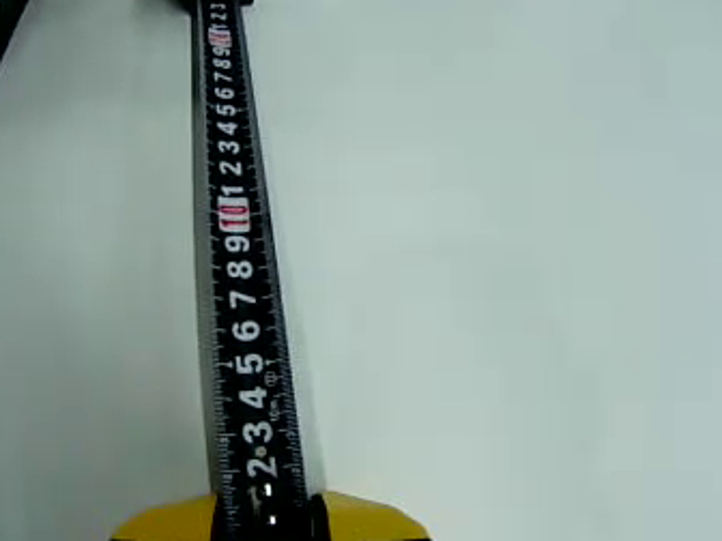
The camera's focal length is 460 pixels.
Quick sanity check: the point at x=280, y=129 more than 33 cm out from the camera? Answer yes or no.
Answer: no
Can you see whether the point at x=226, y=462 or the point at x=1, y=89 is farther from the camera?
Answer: the point at x=1, y=89
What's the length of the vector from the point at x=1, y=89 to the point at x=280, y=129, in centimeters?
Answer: 15.8 cm
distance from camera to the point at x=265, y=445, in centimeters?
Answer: 11.6 cm
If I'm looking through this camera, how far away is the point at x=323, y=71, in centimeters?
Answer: 19.3 cm
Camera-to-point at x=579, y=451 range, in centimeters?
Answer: 14.3 cm
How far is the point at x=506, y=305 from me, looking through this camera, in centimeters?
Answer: 16.0 cm
